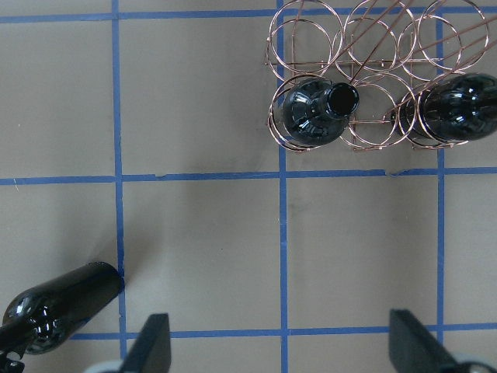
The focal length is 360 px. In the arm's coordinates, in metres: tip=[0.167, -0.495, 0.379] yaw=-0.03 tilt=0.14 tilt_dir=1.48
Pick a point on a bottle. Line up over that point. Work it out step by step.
Bottle: pixel (306, 123)
Going straight down, the gripper lands at: (257, 231)
Offset right in the picture ≈ 0.047 m
Offset up in the picture ≈ 0.124 m
Picture right, in the arm's axes = (cos(yaw), sin(yaw)) = (cos(-0.03), sin(-0.03)) = (1.000, -0.030)
Picture up, in the arm's axes = (-sin(yaw), cos(yaw)) = (0.030, 1.000)
Move = offset right × picture right + offset up × picture up = 0.047 × (1.000, -0.030) + 0.124 × (0.030, 1.000) = (0.051, 0.123) m
Target = tip + move = (0.167, -0.495) + (0.051, 0.123) = (0.218, -0.372) m
Length of the move = √(0.051² + 0.123²) = 0.133 m
Lined up before moving (within 0.02 m)? 0.133 ≥ 0.02, so no
